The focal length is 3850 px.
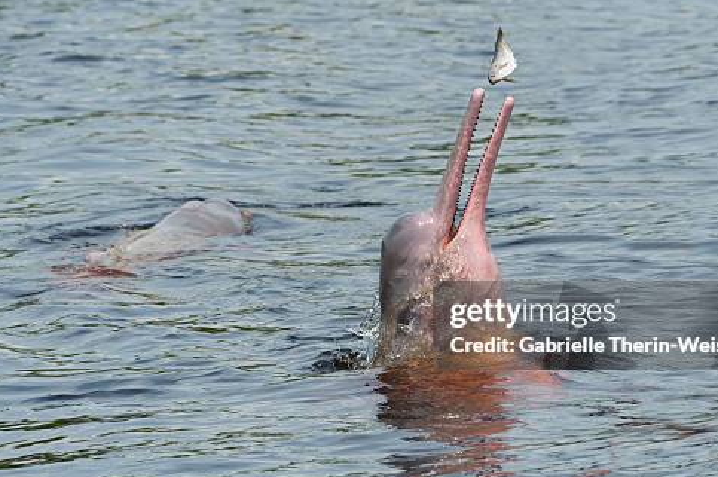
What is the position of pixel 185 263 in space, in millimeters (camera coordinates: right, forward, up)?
(-1042, 23077, -151)

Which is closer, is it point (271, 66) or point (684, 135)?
point (684, 135)

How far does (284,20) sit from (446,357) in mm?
25849

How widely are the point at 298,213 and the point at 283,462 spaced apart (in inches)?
450

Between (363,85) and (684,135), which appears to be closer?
(684,135)

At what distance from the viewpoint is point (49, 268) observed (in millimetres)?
23075

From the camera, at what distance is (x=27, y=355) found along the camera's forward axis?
62.5 ft

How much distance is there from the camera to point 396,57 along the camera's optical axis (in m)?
37.9

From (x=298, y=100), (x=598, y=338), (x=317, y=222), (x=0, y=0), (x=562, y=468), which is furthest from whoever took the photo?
(x=0, y=0)

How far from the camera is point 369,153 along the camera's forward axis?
29826 millimetres

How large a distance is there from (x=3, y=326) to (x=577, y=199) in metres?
6.28

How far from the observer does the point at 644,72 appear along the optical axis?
34907 mm

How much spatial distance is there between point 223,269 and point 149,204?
4.27 m

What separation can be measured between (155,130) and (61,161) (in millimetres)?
2557

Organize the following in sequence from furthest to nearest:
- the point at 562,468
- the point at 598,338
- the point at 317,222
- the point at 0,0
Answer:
the point at 0,0, the point at 317,222, the point at 598,338, the point at 562,468

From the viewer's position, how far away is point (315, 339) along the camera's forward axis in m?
19.3

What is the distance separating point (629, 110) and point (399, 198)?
557 cm

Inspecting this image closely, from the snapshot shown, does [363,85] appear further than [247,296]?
Yes

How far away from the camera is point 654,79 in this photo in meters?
34.2

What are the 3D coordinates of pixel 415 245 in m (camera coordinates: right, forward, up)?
(0.24, 16.16, -0.03)

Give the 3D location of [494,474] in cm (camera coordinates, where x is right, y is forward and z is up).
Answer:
(49, 1398, -86)

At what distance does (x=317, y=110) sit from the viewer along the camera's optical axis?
33308 mm

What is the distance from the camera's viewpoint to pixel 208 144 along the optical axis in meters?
31.0
